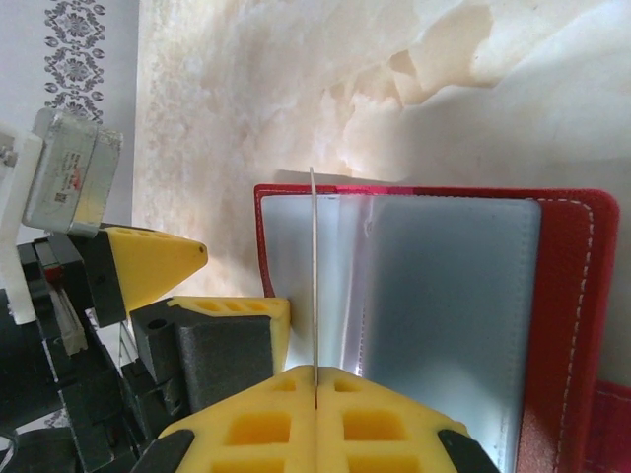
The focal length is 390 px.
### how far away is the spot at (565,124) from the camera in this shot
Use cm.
9.5

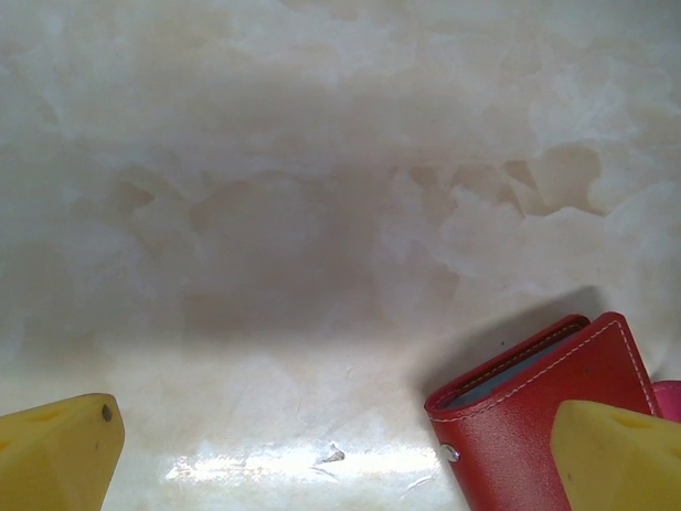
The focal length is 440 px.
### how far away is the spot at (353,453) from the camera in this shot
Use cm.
15.0

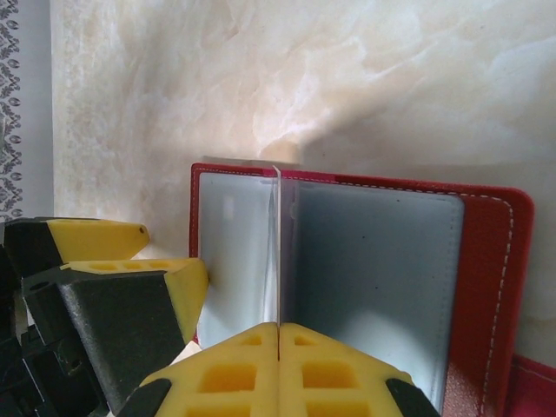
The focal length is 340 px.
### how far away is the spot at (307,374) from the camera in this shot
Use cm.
7.0

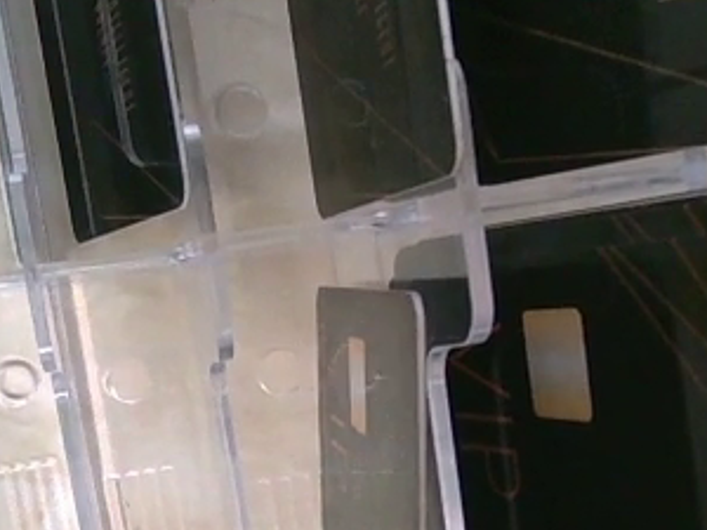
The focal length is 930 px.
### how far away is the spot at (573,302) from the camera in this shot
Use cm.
8.6

